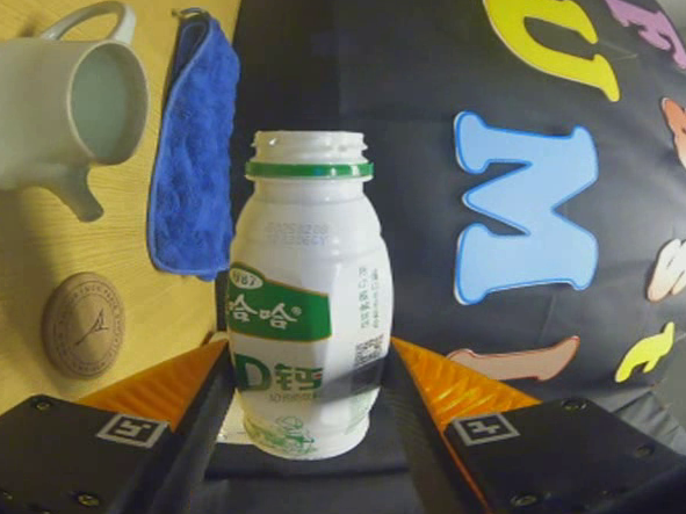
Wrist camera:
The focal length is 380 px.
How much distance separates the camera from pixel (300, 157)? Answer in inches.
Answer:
4.0 in.
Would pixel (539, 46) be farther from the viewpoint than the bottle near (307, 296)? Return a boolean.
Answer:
True
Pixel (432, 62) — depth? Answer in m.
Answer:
0.590 m.
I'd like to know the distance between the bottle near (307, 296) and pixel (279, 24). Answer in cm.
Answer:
67.3 cm.
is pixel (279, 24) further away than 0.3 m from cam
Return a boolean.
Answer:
True
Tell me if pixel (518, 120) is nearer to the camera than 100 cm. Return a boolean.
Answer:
True
